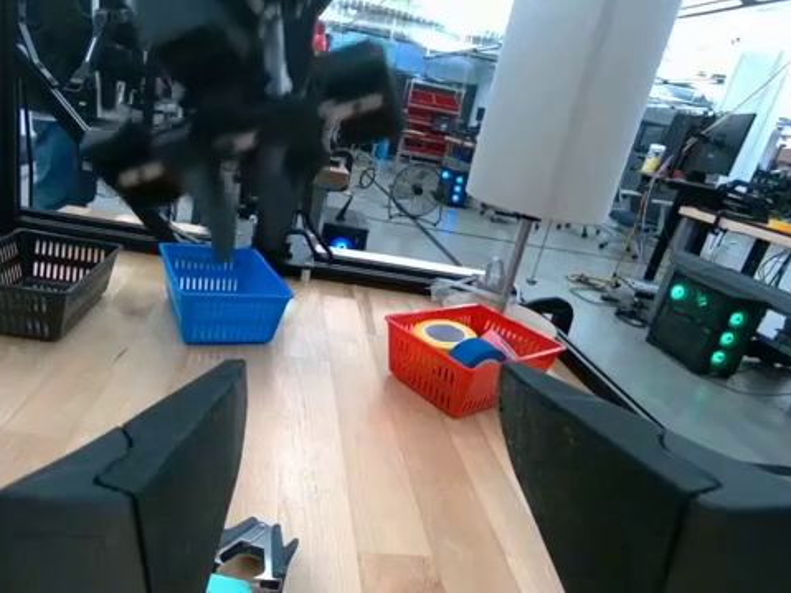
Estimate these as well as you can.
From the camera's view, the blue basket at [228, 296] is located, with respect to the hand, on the left.
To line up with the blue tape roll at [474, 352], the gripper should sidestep right.
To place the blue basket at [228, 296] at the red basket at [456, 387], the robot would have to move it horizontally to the right in the image.
